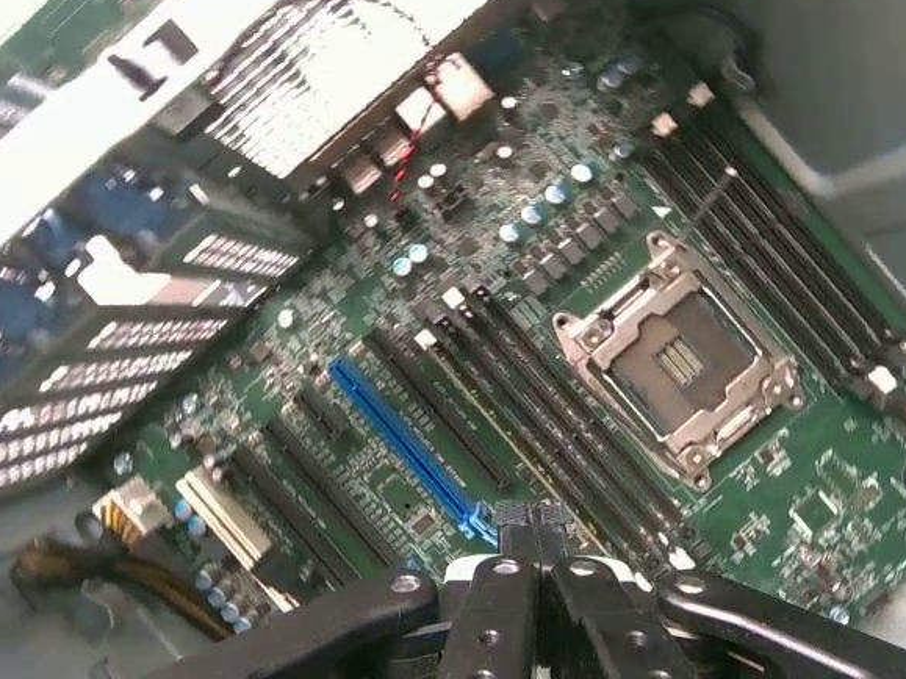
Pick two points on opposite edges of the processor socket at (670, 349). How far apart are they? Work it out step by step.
True span ≈ 8.5 cm
Edges: (618, 290), (745, 434)
Apparent span = √((745 - 618)² + (434 - 290)²) = 192 px
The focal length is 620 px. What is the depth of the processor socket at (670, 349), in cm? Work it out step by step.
Distance = focal length · true span / apparent span = 620 · 8.5 / 192 = 27.4 cm
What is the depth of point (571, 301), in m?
0.277
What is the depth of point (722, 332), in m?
0.274
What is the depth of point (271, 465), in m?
0.279
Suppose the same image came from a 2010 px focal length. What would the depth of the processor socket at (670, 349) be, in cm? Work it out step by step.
Distance = focal length · true span / apparent span = 2010 · 8.5 / 192 = 89.0 cm
